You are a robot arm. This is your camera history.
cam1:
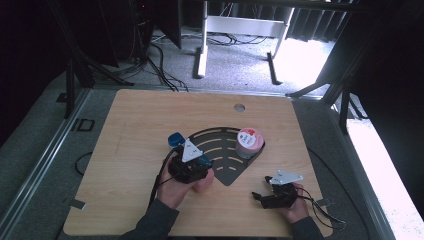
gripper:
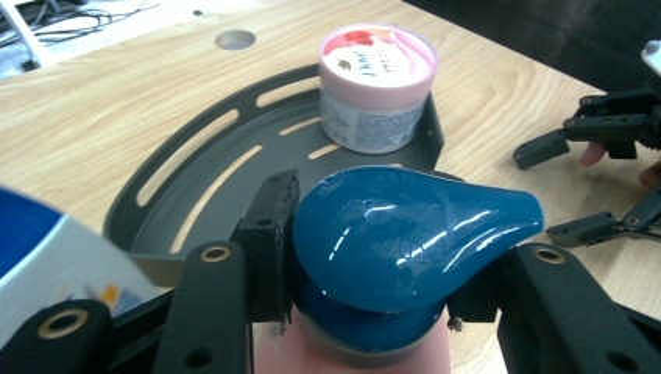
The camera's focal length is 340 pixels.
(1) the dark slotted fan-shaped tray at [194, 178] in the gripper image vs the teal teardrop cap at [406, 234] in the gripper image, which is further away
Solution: The dark slotted fan-shaped tray is further away.
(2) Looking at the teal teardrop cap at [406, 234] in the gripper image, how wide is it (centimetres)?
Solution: Somewhere near 5 centimeters.
